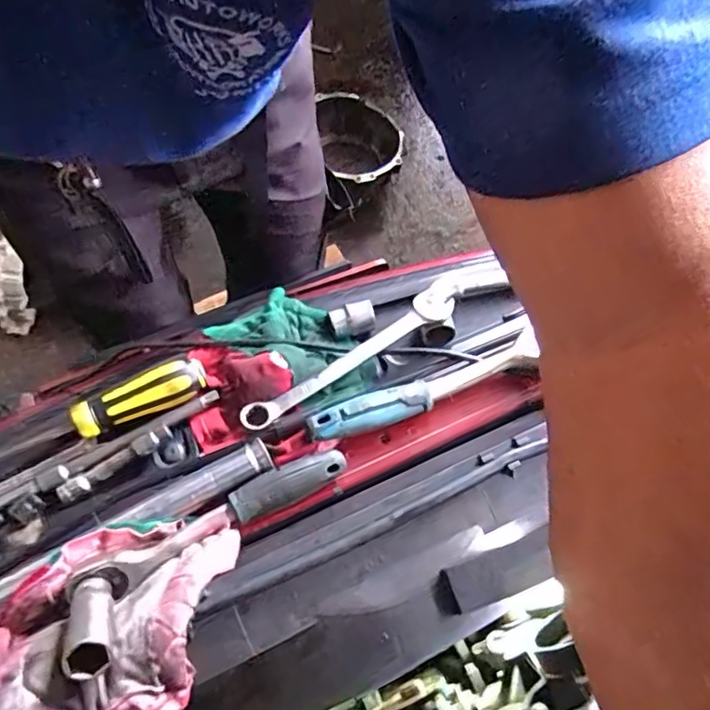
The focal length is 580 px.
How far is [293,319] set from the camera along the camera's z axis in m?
0.523

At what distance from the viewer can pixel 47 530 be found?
430mm

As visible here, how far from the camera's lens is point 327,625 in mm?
377

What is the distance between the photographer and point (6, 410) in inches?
53.41

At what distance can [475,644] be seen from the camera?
839 mm

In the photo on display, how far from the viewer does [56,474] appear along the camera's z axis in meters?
0.446

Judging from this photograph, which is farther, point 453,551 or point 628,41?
point 453,551

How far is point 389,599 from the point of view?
1.255 ft

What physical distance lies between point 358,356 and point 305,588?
0.636 feet

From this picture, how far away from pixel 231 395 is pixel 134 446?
8.3 centimetres

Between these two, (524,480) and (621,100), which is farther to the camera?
(524,480)

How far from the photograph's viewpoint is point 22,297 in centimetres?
147.5

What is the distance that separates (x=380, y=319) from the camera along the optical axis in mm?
517

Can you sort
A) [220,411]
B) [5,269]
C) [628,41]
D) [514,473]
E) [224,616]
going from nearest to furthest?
[628,41] < [224,616] < [514,473] < [220,411] < [5,269]

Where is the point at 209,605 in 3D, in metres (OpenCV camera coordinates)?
(-0.094, 0.161, 0.373)

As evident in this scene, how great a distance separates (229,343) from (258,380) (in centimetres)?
5.3

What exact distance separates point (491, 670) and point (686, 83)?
2.697ft

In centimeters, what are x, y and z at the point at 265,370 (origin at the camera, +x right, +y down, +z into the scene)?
(-7.3, 1.3, 47.5)

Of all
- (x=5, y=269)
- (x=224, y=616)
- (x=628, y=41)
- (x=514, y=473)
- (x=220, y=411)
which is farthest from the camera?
(x=5, y=269)

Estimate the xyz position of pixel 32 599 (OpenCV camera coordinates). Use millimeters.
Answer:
(-208, 158, 374)

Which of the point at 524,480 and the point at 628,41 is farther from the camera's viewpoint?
the point at 524,480

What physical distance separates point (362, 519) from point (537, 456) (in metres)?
0.132

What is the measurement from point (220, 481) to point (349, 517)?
97 millimetres
